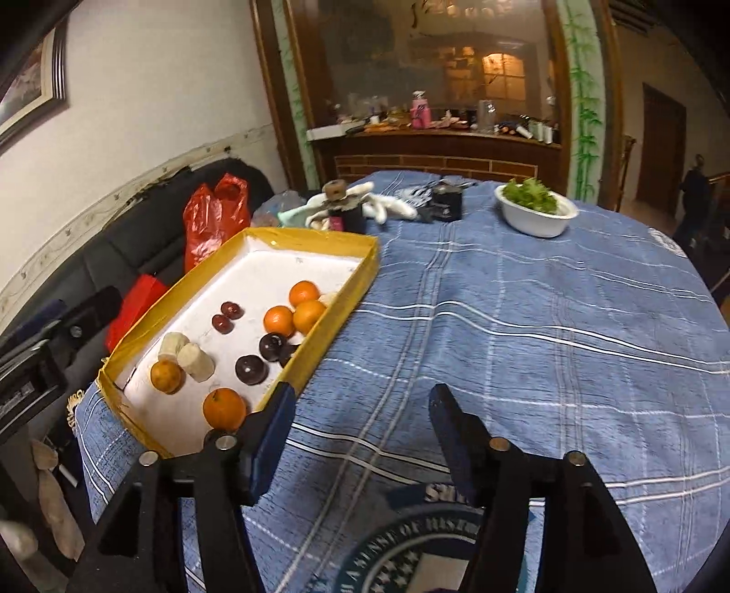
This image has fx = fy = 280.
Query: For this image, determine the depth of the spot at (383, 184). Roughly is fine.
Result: Maybe 24 in.
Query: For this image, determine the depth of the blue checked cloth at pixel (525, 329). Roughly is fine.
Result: Maybe 9 in.
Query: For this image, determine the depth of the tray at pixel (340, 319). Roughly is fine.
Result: Maybe 10 in.
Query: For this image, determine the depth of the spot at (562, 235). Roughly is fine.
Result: Maybe 14 in.
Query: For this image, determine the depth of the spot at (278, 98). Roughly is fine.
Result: Maybe 47 in.
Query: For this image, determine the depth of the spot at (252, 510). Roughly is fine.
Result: Maybe 6 in.
